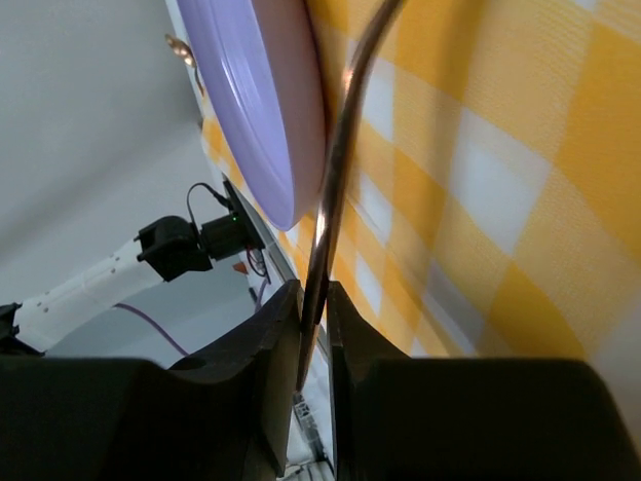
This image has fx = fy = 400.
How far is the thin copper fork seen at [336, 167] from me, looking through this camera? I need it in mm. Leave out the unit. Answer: 115
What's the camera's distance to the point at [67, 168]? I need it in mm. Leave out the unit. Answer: 749
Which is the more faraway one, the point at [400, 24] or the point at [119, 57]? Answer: point at [119, 57]
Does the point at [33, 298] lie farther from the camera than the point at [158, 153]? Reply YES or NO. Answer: NO.
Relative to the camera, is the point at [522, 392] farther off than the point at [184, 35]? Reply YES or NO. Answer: NO.
